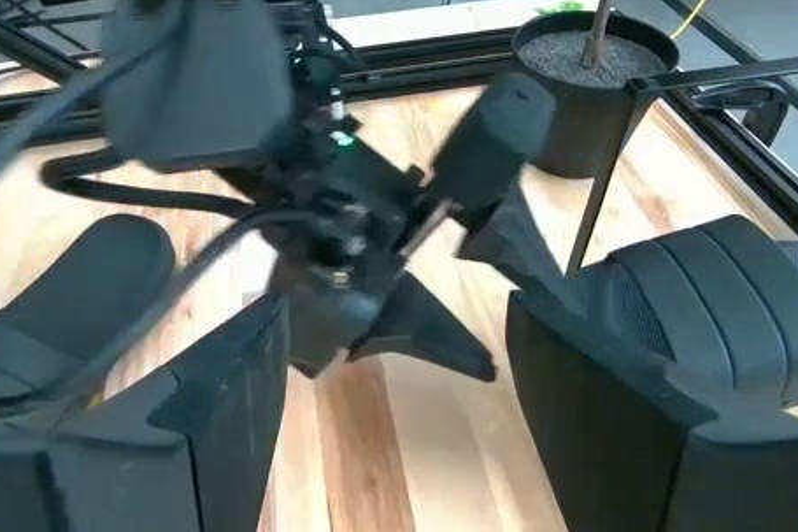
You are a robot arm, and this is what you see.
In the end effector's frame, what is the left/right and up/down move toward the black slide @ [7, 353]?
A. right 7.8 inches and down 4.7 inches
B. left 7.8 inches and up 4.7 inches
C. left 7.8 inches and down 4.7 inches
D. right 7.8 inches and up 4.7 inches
C. left 7.8 inches and down 4.7 inches
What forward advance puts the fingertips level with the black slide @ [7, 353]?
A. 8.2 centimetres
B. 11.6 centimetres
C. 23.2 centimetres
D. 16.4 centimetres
D. 16.4 centimetres
